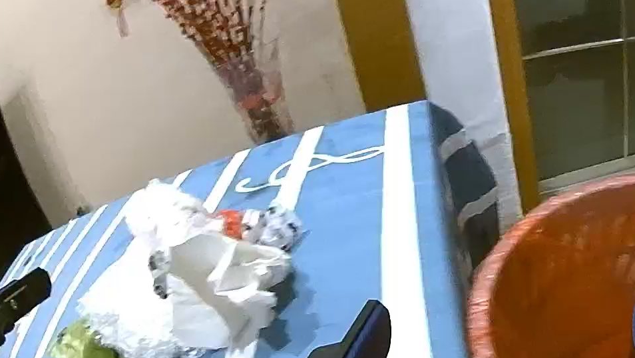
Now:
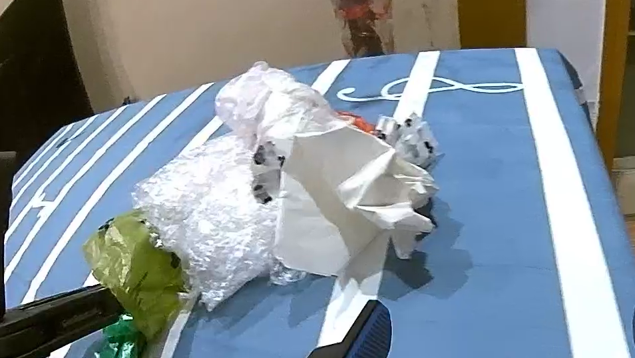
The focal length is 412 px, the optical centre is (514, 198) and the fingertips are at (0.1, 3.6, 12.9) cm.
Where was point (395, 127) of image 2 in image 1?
[260, 217]
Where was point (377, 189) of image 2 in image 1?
[231, 277]
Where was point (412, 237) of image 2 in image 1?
[265, 310]
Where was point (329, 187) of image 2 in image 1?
[203, 280]
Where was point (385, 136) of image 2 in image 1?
[251, 227]
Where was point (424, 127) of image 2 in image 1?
[288, 210]
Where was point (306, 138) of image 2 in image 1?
[177, 245]
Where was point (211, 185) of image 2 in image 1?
[130, 290]
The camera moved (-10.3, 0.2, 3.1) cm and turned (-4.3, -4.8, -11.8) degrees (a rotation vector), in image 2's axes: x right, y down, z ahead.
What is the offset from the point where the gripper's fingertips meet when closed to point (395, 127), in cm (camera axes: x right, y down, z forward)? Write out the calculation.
Same point in image 1: (260, 217)
Lens distortion: too large to triangulate
Estimated depth ≈ 29.5 cm
Right of the camera ≈ -8.8 cm
Down from the camera ≈ -5.3 cm
From the fingertips = (right, down, depth) - fingertips = (-8.8, -5.3, 29.5) - (0.1, 3.6, 12.9) = (-8.9, -8.9, 16.6) cm
Would the fingertips close on that exact spot? no
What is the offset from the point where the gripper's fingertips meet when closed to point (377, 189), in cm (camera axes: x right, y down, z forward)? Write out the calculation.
Same point in image 1: (231, 277)
Lens distortion: too large to triangulate
Estimated depth ≈ 20.9 cm
Right of the camera ≈ -7.2 cm
Down from the camera ≈ -0.5 cm
From the fingertips = (right, down, depth) - fingertips = (-7.2, -0.5, 20.9) - (0.1, 3.6, 12.9) = (-7.3, -4.1, 8.0) cm
Would the fingertips close on that exact spot? no
